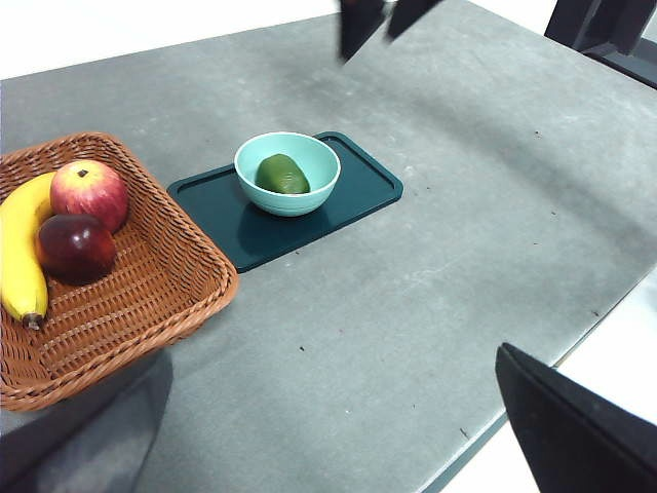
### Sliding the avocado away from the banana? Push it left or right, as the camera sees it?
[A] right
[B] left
A

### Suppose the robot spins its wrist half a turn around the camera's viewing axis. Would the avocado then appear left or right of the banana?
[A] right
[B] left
B

